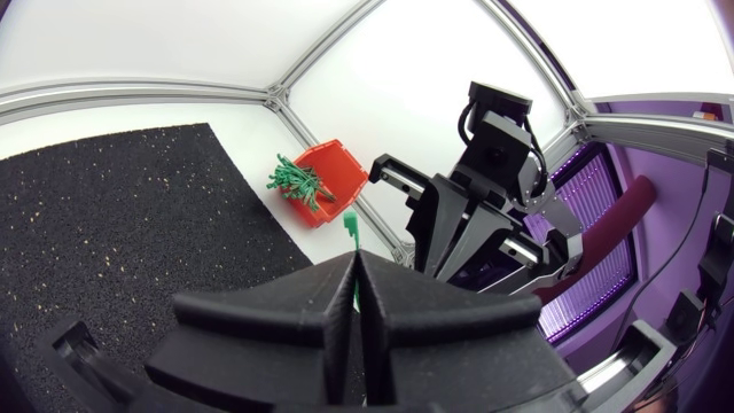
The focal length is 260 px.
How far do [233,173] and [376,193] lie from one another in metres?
0.481

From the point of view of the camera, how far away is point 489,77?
651mm

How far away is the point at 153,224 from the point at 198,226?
75 millimetres

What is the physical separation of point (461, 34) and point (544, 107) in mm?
337

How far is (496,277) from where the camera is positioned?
900 millimetres

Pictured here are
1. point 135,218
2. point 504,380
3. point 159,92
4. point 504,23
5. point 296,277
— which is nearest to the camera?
point 504,380

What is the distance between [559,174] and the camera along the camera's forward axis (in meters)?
2.021

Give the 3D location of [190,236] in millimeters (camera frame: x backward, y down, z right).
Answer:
(-307, 69, -231)

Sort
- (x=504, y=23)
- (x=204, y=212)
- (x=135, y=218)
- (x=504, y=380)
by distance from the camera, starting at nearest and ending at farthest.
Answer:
(x=504, y=380)
(x=135, y=218)
(x=204, y=212)
(x=504, y=23)

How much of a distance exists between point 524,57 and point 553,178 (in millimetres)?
2079

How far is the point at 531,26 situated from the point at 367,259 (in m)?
0.822

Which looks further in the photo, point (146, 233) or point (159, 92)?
point (159, 92)

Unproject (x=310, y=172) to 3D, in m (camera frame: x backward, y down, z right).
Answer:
(-0.677, -0.038, -0.121)

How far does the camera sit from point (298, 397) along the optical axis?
0.024 metres

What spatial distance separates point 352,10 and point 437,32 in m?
0.269

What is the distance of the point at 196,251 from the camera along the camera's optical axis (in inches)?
11.87

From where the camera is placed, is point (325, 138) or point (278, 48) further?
point (325, 138)

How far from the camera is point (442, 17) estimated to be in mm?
639

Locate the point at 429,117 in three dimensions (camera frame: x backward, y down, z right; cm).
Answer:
(-73.2, -20.7, 21.7)

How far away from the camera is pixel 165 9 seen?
27.0 cm

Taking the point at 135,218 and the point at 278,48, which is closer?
the point at 135,218

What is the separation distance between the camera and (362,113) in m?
0.781

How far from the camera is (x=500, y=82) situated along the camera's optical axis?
645mm
